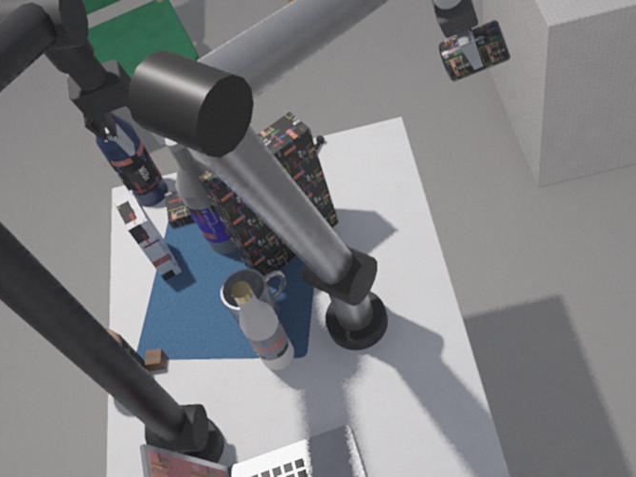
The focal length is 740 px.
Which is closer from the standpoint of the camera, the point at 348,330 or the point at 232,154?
the point at 232,154

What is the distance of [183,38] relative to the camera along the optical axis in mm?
2655

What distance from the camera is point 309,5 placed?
0.850 m

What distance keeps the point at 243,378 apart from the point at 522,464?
108.2 centimetres

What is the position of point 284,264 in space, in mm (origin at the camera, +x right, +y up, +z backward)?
(-64, -50, -1423)

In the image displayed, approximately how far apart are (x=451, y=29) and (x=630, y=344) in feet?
4.518

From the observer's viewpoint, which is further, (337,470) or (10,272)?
(337,470)

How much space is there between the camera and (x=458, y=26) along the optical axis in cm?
118.3

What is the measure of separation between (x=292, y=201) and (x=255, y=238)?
0.419 meters

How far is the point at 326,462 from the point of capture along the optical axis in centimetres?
118.4

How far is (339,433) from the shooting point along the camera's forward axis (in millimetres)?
1205

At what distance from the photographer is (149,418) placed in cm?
106.6

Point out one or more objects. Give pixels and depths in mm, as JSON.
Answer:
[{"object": "bottle", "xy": [262, 328], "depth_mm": 1190}, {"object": "block", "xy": [155, 360], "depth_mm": 1334}, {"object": "box", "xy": [147, 235], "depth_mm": 1352}]

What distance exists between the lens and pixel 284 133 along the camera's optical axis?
1.238m

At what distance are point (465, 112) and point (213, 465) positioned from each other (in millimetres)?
1969

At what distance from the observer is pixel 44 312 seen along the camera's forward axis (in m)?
0.811

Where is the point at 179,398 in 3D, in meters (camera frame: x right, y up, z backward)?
(-0.244, -0.283, -1.315)

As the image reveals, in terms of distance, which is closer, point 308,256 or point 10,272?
point 10,272
